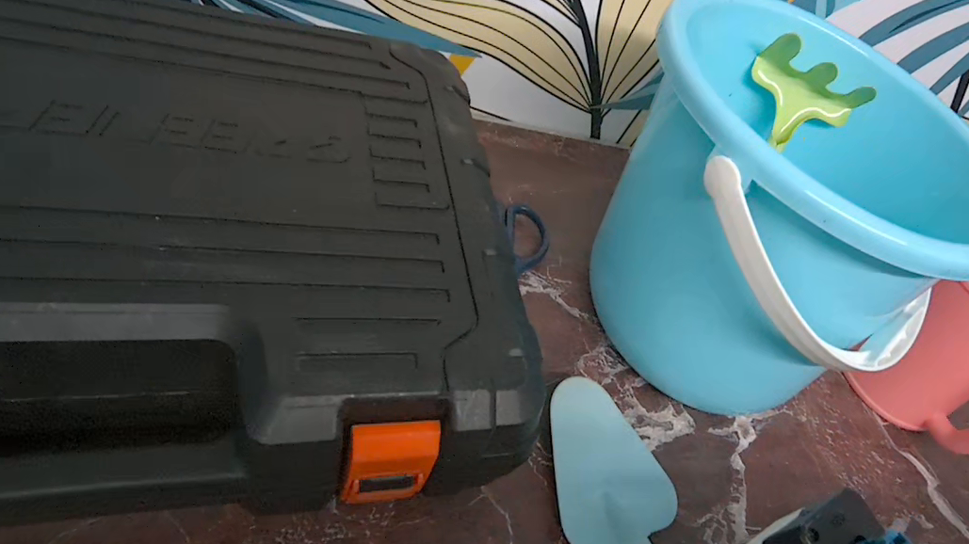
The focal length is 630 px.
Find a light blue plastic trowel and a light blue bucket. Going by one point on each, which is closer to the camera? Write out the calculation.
Light blue plastic trowel: pixel (615, 494), depth ~ 34.9 cm
Light blue bucket: pixel (760, 250), depth ~ 27.5 cm
Comparison: 27.5 < 34.9
Closer: light blue bucket
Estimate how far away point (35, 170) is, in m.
0.261
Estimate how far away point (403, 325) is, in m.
0.277
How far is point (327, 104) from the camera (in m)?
0.352
